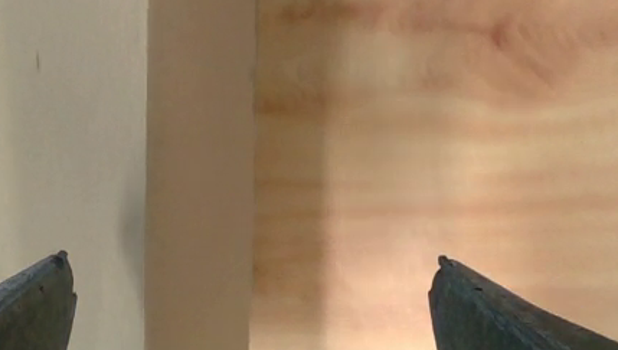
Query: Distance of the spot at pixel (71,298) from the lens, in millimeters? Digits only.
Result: 140
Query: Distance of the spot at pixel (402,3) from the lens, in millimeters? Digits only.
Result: 257
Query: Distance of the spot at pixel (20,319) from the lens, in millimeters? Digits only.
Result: 109
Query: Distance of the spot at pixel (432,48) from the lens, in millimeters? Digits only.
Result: 254
